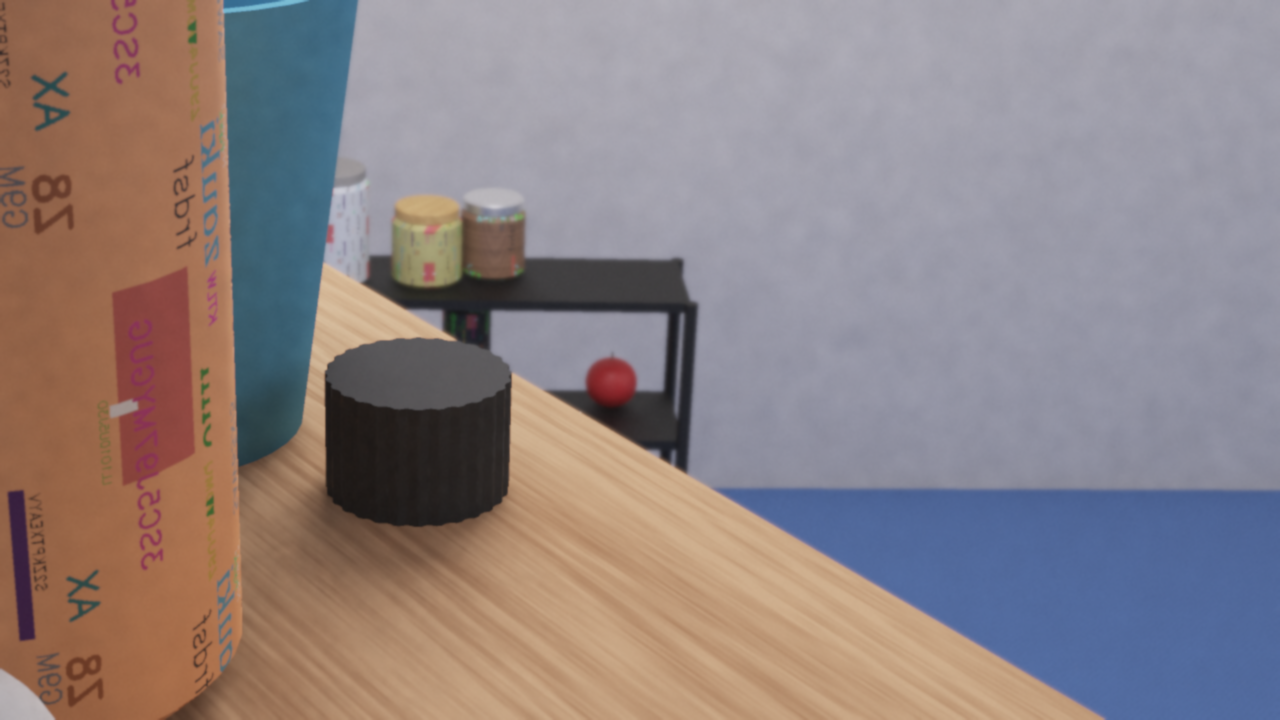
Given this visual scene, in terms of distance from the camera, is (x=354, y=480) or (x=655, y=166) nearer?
(x=354, y=480)

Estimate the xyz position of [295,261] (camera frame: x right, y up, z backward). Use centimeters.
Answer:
(-6.9, 2.0, -39.6)

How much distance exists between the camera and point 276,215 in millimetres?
385

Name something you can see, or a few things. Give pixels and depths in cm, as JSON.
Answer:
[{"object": "cap", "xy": [417, 431], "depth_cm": 37.8}]

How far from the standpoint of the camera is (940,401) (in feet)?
11.813

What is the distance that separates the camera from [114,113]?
10.65 inches

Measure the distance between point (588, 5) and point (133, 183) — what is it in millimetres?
3037

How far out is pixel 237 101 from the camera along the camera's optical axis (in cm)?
36.6

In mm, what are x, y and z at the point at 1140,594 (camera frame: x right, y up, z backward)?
(842, -395, -3330)

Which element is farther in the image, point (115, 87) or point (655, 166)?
point (655, 166)

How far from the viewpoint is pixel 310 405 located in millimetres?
437

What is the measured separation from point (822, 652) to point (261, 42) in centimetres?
15.1

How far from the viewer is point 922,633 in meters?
0.358

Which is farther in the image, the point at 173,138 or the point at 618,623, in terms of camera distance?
the point at 618,623

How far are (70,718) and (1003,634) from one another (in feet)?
9.799

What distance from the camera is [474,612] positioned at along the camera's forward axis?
0.357 metres

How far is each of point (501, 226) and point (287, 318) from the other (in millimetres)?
2006

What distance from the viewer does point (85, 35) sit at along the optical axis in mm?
264
